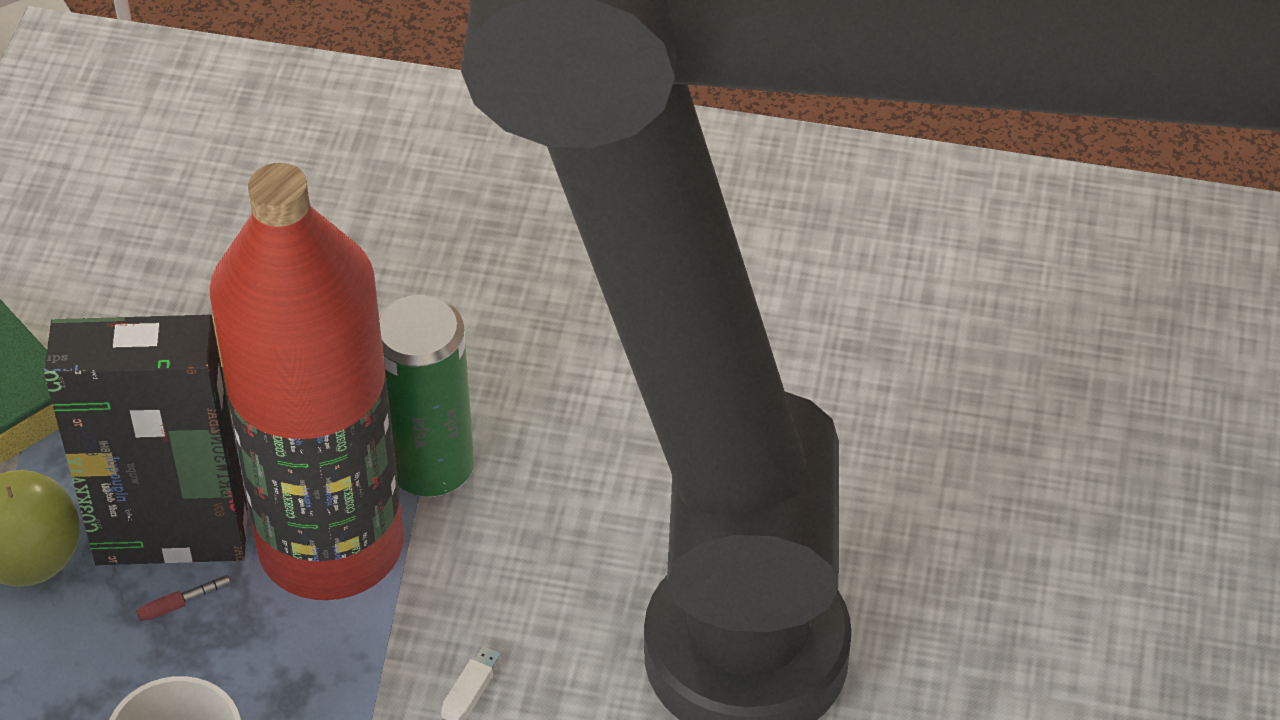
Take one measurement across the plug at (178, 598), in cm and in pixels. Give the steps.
Real size: about 5.7 cm
Opposite edges: (138, 615), (229, 579)
Size in the image = sqrt((229 - 138)^2 + (615 - 579)^2) = 98 px
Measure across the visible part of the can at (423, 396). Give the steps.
Real size: about 4.6 cm
Opposite edges: (389, 400), (468, 391)
Size in the image = sqrt((468 - 389)^2 + (400 - 391)^2) = 80 px
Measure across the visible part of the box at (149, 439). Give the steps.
Real size: about 9.4 cm
Opposite edges: (66, 455), (231, 424)
Size in the image = sqrt((231 - 66)^2 + (455 - 424)^2) = 168 px
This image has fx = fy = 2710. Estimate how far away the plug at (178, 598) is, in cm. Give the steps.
Depth = focal length * real size / size in the image = 2710 * 5.7 / 98 = 157.6 cm
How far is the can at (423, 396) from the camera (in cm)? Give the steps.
Depth = focal length * real size / size in the image = 2710 * 4.6 / 80 = 155.8 cm
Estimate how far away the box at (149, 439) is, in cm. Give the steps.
Depth = focal length * real size / size in the image = 2710 * 9.4 / 168 = 151.6 cm
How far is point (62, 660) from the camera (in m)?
1.57
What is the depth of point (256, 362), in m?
1.43
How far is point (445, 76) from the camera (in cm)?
187.7
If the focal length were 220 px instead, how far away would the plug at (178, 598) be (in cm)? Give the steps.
Depth = focal length * real size / size in the image = 220 * 5.7 / 98 = 12.8 cm
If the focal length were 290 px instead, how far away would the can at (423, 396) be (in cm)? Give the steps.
Depth = focal length * real size / size in the image = 290 * 4.6 / 80 = 16.7 cm
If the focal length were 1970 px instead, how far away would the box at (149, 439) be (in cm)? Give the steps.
Depth = focal length * real size / size in the image = 1970 * 9.4 / 168 = 110.2 cm
